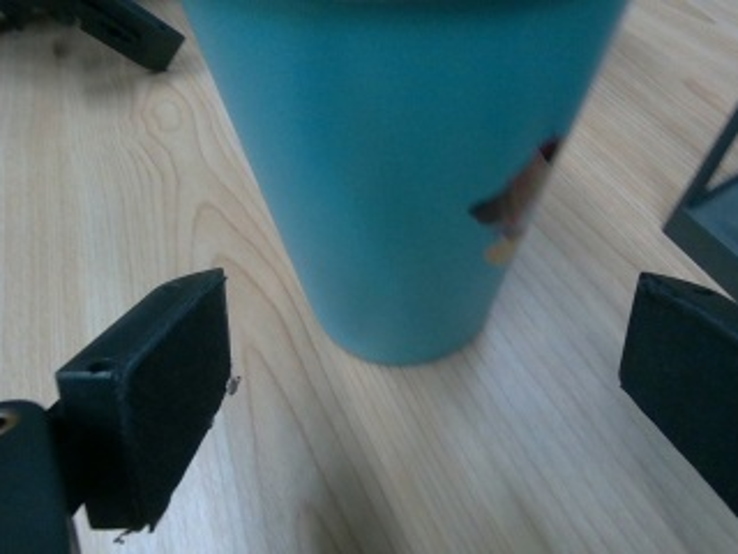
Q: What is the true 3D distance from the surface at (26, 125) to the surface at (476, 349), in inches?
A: 9.0 in
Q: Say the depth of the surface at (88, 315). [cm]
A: 16.5 cm
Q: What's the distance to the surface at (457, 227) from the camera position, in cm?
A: 9.8 cm
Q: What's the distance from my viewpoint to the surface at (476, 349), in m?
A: 0.152 m
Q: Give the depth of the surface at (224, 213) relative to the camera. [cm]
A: 19.1 cm
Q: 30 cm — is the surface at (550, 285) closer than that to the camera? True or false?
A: true
